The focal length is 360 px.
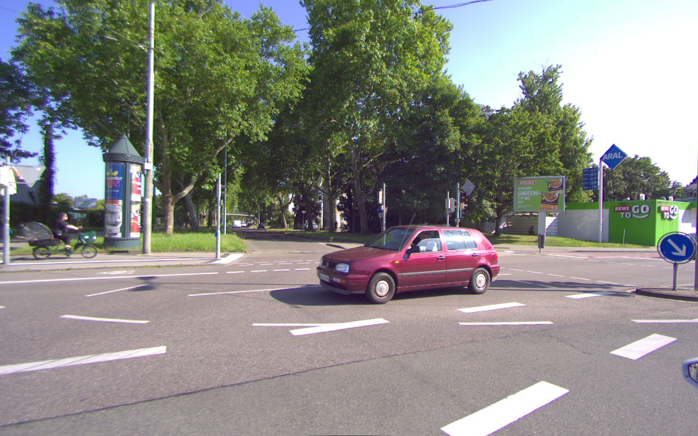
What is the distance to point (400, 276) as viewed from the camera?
6.76 metres

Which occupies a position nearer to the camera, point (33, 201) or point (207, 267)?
point (207, 267)

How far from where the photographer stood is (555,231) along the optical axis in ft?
123

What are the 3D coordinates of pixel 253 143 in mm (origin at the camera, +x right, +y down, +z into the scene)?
(-10057, -7614, 36813)

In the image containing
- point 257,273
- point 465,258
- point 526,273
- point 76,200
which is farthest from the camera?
point 76,200

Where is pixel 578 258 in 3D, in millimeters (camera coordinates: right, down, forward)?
(9687, 1560, 15289)

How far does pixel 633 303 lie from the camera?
6.67 metres

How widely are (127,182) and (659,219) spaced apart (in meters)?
39.3

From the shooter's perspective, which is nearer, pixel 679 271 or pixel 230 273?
pixel 230 273

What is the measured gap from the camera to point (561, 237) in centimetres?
2979

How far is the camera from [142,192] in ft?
52.4

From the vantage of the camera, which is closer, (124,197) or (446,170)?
(124,197)

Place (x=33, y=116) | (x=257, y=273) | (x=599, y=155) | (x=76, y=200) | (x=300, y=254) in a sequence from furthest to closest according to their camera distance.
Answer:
1. (x=76, y=200)
2. (x=599, y=155)
3. (x=33, y=116)
4. (x=300, y=254)
5. (x=257, y=273)

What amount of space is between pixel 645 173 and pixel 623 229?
50068 mm

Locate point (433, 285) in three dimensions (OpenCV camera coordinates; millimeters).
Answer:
(1635, 1244, 7163)

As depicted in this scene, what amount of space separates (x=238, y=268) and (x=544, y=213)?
33.1 metres

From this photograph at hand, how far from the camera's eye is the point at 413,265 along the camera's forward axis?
6.87 m

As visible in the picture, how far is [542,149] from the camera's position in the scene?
3007 cm

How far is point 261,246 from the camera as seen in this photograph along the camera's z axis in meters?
20.6

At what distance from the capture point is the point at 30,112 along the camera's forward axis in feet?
71.7

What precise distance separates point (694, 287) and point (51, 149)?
172 ft

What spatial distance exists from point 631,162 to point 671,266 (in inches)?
2917

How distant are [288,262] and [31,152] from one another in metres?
42.4
